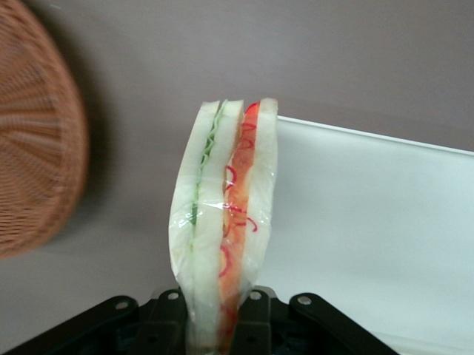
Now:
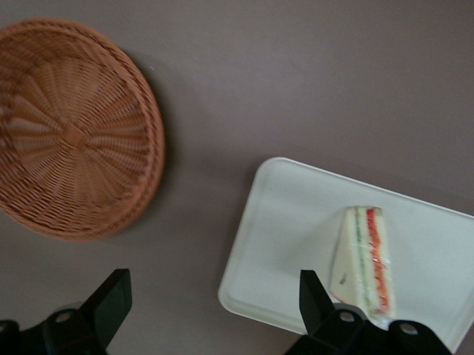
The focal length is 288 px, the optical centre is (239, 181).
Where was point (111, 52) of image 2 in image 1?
out of view
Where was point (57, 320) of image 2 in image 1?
on the gripper
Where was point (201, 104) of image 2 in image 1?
[133, 52]
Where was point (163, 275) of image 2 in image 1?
[128, 283]
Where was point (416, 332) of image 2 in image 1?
on the gripper
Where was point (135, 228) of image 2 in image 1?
[82, 231]
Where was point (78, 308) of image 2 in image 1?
on the gripper
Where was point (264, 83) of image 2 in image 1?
[215, 8]
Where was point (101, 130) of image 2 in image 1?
[3, 106]
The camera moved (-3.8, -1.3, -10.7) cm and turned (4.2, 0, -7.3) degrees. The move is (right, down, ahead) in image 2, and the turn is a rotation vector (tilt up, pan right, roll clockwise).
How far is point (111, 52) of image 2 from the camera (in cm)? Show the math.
In image 1: out of view, so can't triangulate
Depth by eye ≈ 34.5 cm
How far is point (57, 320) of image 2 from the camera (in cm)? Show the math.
In image 1: it moves with the camera, so can't triangulate
Depth by eye ≈ 10.1 cm
